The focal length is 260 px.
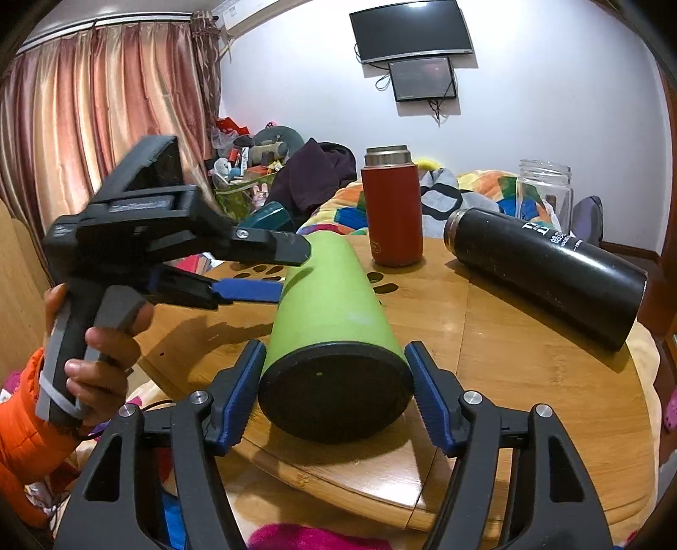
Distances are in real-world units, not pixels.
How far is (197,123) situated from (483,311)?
92.85 inches

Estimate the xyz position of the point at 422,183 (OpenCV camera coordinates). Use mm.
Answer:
(239, -260, 638)

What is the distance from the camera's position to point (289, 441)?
0.119 m

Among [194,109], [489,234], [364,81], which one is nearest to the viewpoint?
[489,234]

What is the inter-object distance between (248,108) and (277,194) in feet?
4.819

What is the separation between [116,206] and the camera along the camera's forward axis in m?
0.094

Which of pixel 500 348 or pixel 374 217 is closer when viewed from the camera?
pixel 500 348

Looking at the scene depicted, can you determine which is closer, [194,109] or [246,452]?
[246,452]

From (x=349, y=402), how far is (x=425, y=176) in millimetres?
696

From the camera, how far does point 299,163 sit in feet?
3.335

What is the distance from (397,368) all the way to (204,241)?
4.30 inches

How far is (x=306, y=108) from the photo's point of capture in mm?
1682

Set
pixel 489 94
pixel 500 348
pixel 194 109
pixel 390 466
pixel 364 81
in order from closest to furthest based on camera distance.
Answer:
1. pixel 390 466
2. pixel 500 348
3. pixel 489 94
4. pixel 364 81
5. pixel 194 109

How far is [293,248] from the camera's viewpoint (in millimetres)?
142

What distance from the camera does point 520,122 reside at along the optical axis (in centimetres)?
109.7

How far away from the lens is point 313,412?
0.320 ft

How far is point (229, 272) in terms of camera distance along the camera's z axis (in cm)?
36.1

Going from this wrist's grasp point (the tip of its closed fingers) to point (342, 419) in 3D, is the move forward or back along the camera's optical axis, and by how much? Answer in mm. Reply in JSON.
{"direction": "back", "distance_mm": 28}

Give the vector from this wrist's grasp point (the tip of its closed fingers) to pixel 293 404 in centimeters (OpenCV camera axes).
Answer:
(-1.7, 1.2, -3.4)

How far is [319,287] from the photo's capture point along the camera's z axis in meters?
0.126

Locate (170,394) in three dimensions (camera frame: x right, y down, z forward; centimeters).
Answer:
(-12.4, 8.7, 15.9)

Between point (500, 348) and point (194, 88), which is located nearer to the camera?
point (500, 348)

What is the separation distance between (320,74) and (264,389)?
2.082m

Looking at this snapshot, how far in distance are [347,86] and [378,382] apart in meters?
1.971

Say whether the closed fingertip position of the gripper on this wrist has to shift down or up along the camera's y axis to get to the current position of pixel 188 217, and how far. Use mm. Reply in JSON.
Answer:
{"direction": "up", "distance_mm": 64}

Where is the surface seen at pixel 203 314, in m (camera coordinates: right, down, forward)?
(-0.140, 0.037, 0.258)

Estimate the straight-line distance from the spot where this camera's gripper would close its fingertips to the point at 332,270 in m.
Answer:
0.044
